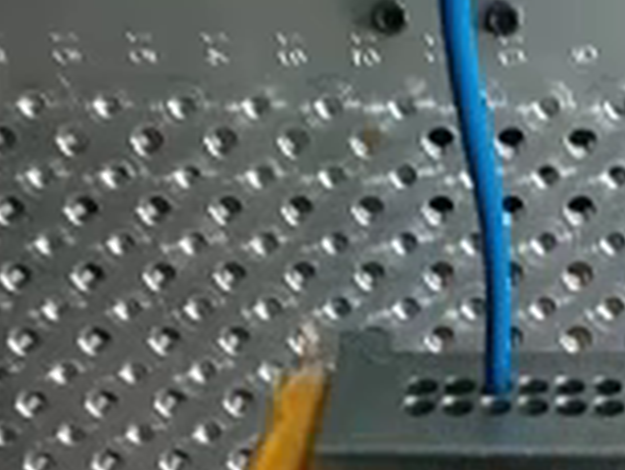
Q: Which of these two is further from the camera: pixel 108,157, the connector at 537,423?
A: Pixel 108,157.
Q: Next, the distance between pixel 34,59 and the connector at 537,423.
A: 0.261 m.
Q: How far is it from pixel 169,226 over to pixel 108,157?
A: 0.025 m.
